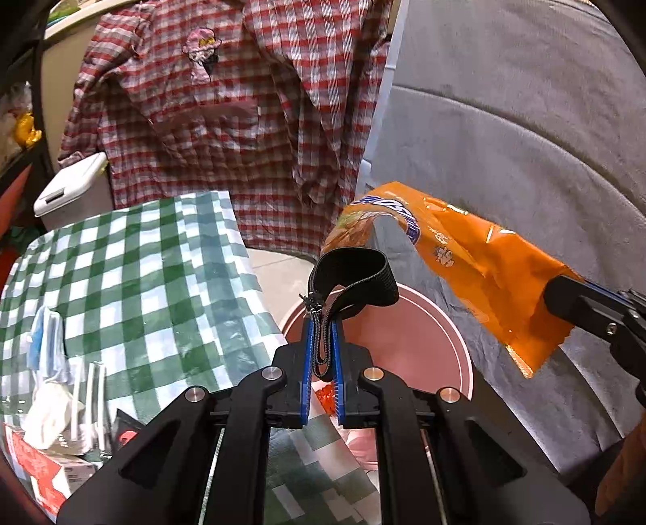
### Estimate how far from the lens the spot at (385, 168) is. I need it in inches. No need to be exact. Number only.
16

### Tell me which of the spot at (131, 179) and the spot at (240, 311) is more distant from the lens.
spot at (131, 179)

### I want to know how far the spot at (155, 173) is from the camera. I need it in inches. No need to be exact. Number only.
22

